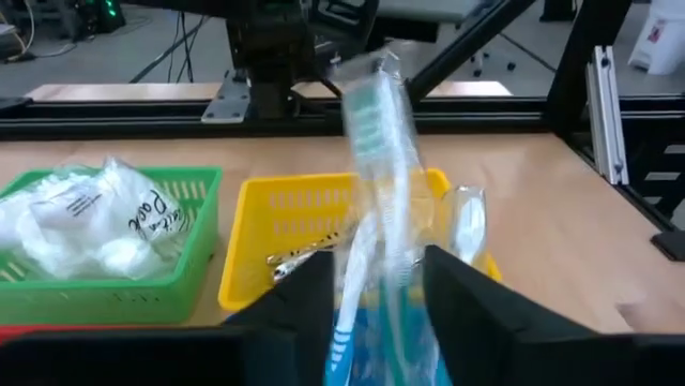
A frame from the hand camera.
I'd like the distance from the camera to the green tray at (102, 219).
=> about 20.4 centimeters
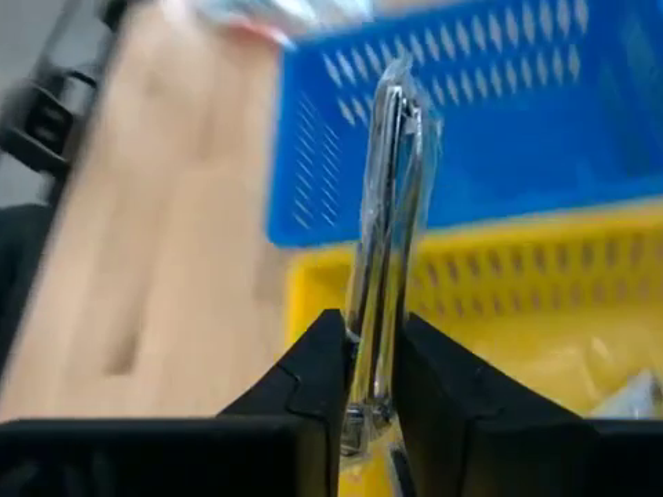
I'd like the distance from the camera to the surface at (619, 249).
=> about 14.1 centimeters
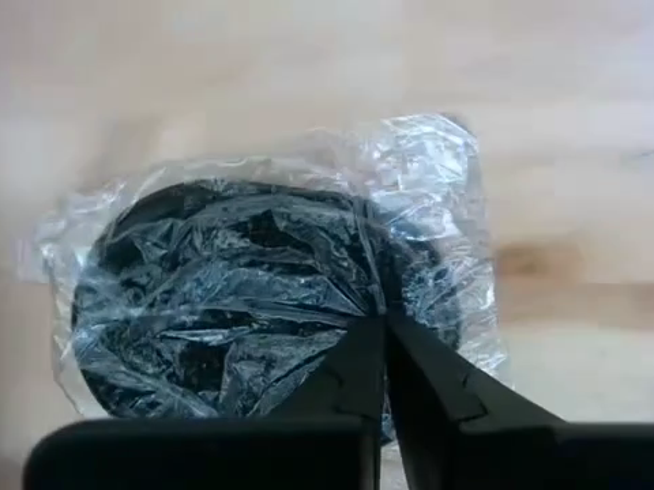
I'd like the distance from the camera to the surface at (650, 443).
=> about 3.4 centimeters
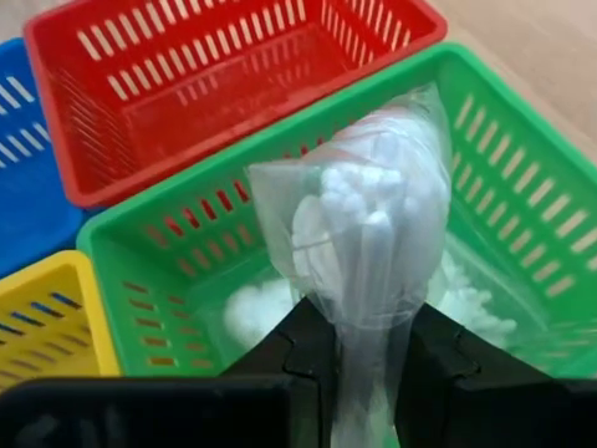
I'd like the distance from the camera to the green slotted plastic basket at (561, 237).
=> about 13.3 centimeters
